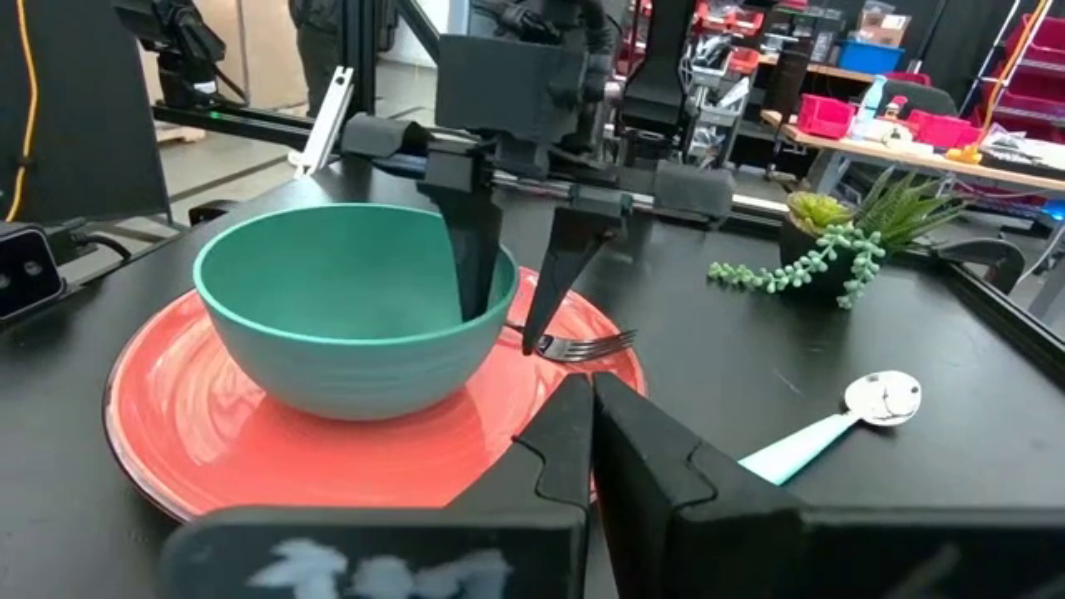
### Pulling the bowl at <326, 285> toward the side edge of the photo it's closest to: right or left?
left

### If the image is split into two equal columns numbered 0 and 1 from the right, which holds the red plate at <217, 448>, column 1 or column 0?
column 1

